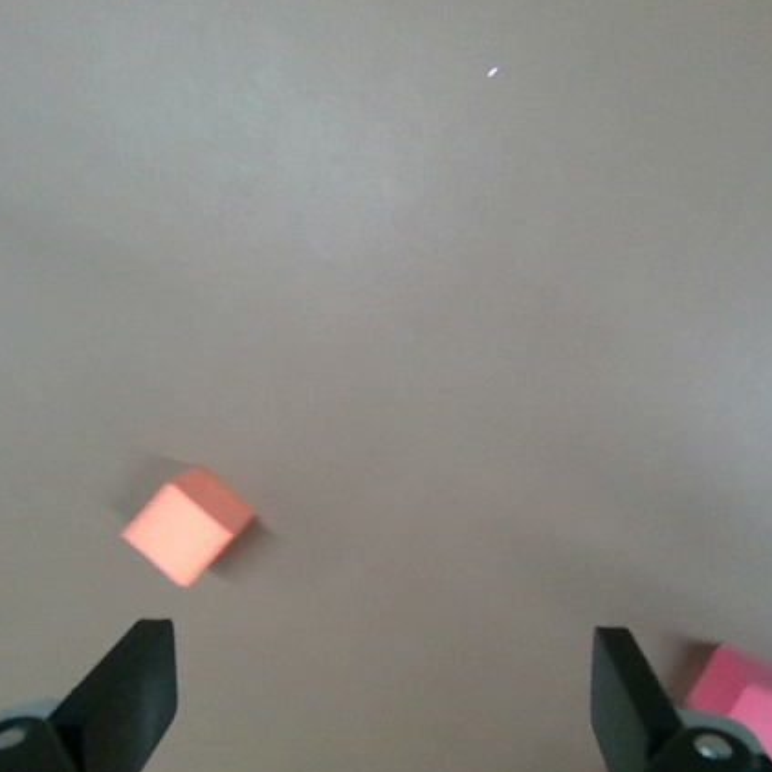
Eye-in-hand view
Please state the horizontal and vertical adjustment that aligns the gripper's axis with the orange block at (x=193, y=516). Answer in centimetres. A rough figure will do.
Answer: You'd move 17 cm to the left and 6 cm down.
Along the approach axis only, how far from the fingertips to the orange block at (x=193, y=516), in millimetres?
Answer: Around 375 mm to go.
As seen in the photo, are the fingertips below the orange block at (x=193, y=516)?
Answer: Yes.
